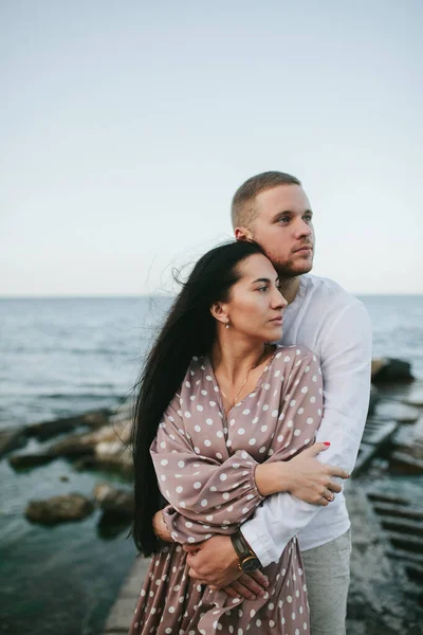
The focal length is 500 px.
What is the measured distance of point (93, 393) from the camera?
62.2ft

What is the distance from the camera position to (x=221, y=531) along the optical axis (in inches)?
77.7

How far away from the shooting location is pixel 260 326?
2.25 meters

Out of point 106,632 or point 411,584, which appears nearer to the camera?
point 106,632

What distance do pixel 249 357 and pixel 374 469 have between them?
6645mm

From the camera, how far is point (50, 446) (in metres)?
10.8

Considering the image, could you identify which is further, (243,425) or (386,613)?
(386,613)

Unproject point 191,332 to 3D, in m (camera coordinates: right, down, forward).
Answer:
(-0.10, 0.07, 2.46)

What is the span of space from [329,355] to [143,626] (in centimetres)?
151

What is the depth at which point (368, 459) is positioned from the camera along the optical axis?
8.32 meters

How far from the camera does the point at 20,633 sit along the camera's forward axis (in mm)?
5004

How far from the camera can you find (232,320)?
92.0 inches

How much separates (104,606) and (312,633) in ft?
12.1

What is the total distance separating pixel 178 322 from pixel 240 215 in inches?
27.5

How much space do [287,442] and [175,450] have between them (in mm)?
471

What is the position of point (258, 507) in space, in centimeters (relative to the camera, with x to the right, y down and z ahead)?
(19, 76, 201)

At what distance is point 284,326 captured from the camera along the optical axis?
252 centimetres

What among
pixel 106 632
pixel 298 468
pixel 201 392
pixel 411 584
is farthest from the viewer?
pixel 411 584

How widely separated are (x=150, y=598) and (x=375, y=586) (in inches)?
134

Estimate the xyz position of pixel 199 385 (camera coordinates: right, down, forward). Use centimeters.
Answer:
(-6, 31, 231)

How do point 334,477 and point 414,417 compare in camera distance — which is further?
point 414,417

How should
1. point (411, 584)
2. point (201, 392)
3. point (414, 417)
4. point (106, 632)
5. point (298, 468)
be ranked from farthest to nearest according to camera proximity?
1. point (414, 417)
2. point (411, 584)
3. point (106, 632)
4. point (201, 392)
5. point (298, 468)

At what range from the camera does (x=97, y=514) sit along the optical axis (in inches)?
289
